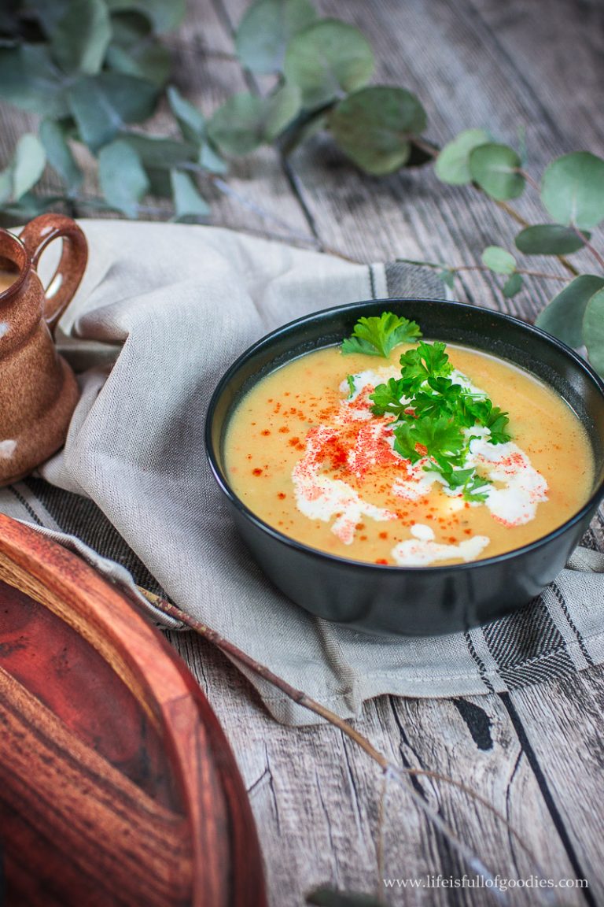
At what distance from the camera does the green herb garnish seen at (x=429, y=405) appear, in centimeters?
52.8 centimeters

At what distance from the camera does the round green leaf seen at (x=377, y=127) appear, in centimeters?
71.5 centimeters

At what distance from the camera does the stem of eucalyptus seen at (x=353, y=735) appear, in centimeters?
47.3 centimeters

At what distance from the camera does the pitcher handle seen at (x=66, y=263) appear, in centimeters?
58.1 centimeters

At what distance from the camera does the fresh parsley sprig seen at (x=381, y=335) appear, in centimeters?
56.3 centimeters

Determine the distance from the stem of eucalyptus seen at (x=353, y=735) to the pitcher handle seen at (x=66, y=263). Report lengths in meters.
0.230 meters

